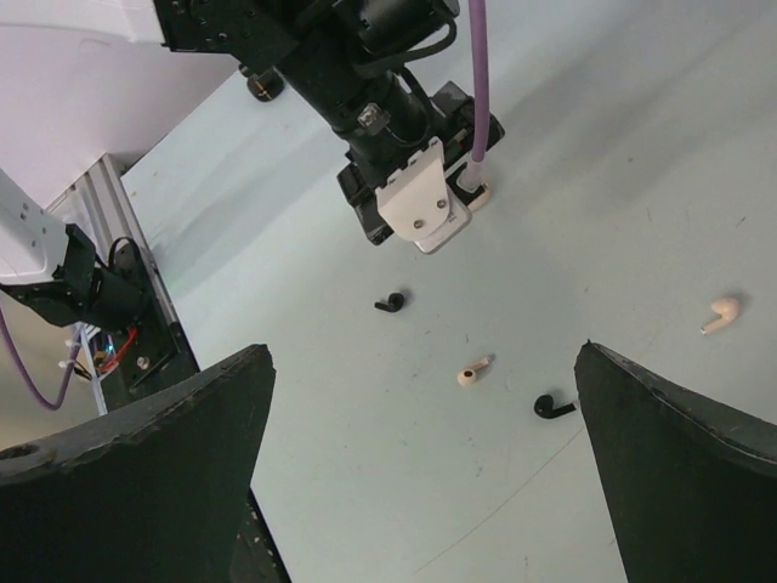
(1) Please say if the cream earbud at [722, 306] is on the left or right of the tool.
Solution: right
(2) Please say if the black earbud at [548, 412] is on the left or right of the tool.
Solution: right
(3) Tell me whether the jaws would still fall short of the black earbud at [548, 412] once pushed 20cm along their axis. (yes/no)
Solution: no
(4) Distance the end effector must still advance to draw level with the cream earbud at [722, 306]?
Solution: approx. 0.153m
